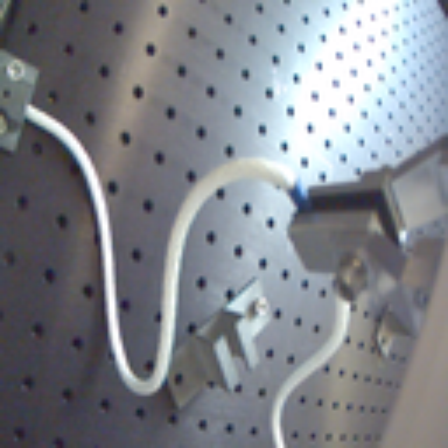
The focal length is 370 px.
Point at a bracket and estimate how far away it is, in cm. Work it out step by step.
Location: (208, 358)
Edges: (176, 399), (268, 307)
Span in the image = sqrt((268 - 176)**2 + (399 - 307)**2) = 130 px
Real span ~ 8.4 cm
Depth = focal length * real span / span in the image = 370 * 8.4 / 130 = 23.9 cm
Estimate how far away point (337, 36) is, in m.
0.338
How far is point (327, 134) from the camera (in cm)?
32.5
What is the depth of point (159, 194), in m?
0.232
